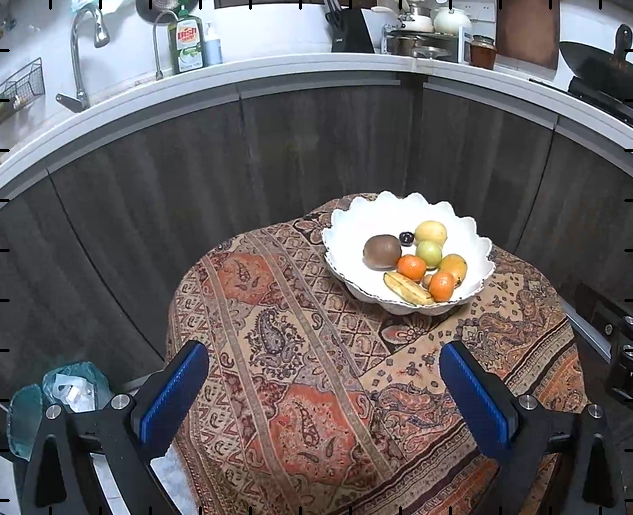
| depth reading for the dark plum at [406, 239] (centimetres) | 49.4 |
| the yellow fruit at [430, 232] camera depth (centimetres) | 46.3 |
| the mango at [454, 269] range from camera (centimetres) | 40.2 |
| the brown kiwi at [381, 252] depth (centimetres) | 44.1 |
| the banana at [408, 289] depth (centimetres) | 39.4 |
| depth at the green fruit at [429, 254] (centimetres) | 43.5 |
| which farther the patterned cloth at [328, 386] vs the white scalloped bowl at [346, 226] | white scalloped bowl |
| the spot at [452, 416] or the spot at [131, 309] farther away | spot at [131, 309] |
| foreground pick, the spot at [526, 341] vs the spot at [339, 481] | spot at [339, 481] |
